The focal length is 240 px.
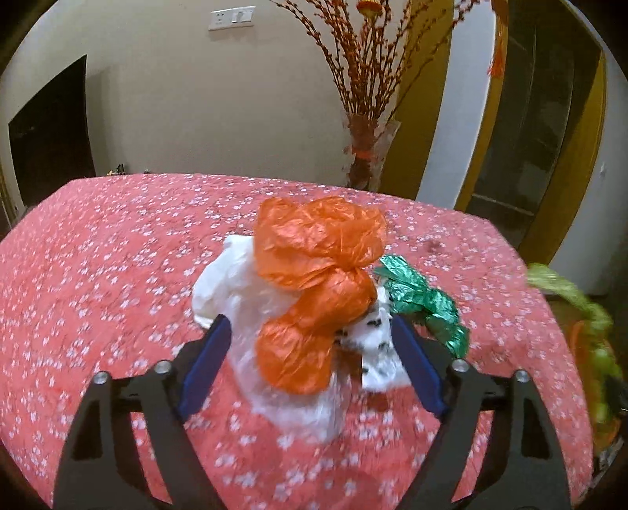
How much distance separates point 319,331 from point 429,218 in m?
0.331

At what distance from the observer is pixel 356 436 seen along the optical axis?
0.130 metres

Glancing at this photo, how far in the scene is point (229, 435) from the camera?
0.121m

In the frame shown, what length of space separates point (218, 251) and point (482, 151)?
3.208ft

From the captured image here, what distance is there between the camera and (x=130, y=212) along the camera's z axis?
309mm

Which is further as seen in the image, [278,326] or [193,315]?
[193,315]

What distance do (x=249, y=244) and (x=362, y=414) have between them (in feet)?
0.486

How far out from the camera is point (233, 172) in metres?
0.864

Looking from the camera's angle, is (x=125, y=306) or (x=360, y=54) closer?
(x=125, y=306)

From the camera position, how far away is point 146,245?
25.4cm

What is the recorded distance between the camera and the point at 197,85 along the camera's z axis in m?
0.633

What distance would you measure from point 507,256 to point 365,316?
1.169 ft

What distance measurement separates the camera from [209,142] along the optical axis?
0.785 meters

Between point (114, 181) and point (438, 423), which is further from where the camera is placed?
point (114, 181)

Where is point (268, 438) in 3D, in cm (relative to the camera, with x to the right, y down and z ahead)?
(-2.9, 12.0, 12.4)

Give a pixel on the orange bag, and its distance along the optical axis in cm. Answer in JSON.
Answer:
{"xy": [314, 275], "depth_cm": 14.8}

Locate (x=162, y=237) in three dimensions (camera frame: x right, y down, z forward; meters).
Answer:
(-0.194, -0.024, 0.269)

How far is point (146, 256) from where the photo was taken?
0.239 meters
